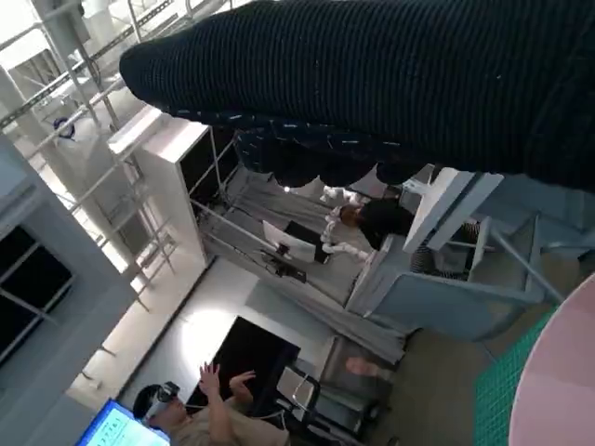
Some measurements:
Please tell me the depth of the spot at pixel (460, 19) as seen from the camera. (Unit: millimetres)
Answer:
60 mm
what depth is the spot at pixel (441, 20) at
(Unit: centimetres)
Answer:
6.1 cm
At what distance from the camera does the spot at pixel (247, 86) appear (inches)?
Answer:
3.0 in
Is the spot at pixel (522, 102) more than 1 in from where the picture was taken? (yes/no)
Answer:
yes
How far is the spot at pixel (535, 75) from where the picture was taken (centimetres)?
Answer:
5.6 cm
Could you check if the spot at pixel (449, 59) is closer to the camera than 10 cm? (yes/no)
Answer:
yes
